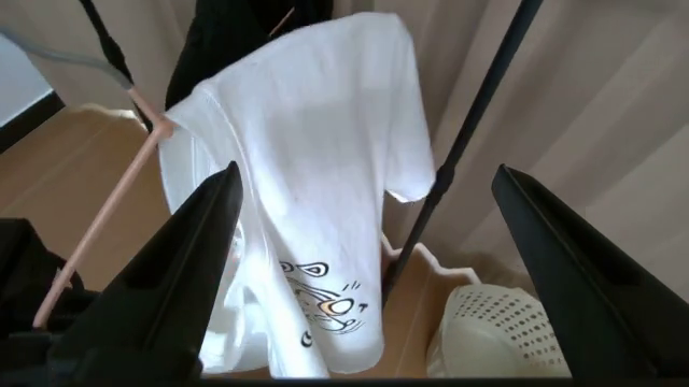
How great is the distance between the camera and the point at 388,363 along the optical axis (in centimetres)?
113.2

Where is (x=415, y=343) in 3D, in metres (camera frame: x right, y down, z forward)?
(0.248, 0.508, 1.170)

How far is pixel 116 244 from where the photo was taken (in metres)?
1.250

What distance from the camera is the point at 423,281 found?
1301mm

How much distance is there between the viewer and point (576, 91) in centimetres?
64.1

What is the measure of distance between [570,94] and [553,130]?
0.319ft

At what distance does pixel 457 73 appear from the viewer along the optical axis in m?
0.716

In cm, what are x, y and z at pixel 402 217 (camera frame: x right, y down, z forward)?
(18.9, 7.3, 108.9)

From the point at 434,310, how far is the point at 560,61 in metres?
0.907

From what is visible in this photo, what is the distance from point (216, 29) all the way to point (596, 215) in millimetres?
908

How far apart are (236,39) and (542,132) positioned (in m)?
0.649

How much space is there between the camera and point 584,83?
622 mm

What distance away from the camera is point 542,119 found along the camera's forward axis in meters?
0.722

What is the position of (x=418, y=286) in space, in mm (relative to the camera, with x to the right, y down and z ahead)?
(284, 344, 1287)

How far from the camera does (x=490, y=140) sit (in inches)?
32.40

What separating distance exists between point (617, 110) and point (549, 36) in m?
0.197

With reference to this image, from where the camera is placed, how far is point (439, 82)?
29.39 inches

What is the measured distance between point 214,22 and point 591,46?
59.5 centimetres
